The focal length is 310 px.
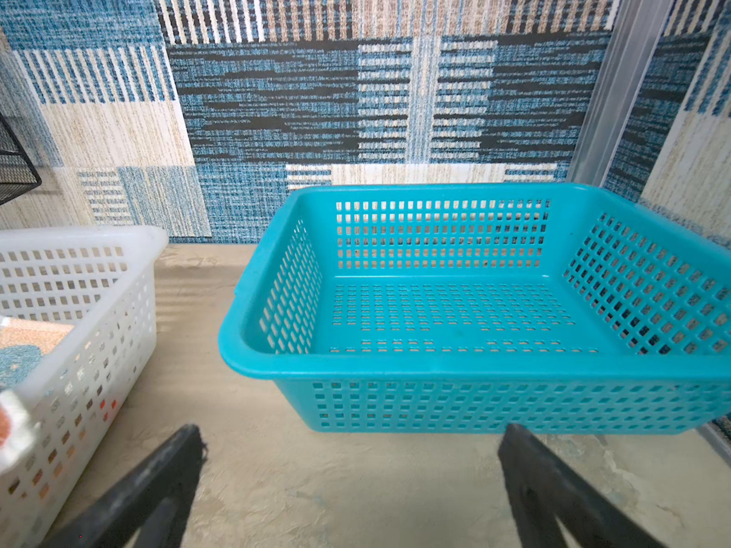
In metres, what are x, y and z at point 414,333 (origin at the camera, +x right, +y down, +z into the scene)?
(0.048, 0.056, 0.314)

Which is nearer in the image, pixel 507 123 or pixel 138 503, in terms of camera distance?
pixel 138 503

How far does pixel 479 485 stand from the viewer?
0.685 ft

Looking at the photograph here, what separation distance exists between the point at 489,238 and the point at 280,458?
1.022 feet

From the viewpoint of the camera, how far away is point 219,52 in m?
0.393

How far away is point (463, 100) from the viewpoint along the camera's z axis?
0.416 meters

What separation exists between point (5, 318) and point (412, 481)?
1.013ft

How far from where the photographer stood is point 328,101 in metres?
0.420

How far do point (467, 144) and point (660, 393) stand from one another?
351mm

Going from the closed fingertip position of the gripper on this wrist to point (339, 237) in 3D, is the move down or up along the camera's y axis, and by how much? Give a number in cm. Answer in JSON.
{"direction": "up", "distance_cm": 9.1}

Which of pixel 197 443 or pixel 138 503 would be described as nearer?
pixel 138 503

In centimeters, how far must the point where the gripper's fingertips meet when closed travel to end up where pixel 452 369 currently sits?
7.1

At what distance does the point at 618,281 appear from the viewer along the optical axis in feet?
1.018

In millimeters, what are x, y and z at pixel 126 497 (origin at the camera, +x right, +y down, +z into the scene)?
(-51, 45, 64)

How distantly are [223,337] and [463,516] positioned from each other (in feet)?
0.580

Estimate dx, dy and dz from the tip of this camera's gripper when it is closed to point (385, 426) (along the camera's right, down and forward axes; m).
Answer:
(0.019, 0.052, 0.125)

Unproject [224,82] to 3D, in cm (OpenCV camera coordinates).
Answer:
(-19.3, -24.5, 41.0)

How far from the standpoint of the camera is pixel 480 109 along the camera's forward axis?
420 millimetres

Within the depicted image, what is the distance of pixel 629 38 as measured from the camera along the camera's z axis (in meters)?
0.360

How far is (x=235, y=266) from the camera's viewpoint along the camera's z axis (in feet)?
1.390

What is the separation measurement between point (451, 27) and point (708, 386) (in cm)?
40.1

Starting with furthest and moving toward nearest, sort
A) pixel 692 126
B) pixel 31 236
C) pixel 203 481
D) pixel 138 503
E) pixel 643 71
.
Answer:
pixel 643 71, pixel 692 126, pixel 31 236, pixel 203 481, pixel 138 503

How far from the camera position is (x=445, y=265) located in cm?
39.0

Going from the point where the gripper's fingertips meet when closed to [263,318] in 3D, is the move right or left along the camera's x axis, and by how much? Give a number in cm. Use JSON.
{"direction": "left", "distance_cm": 6.2}

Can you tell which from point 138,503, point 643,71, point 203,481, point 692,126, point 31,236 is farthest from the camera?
point 643,71

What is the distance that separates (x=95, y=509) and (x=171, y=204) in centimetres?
53.1

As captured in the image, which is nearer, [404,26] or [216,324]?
[216,324]
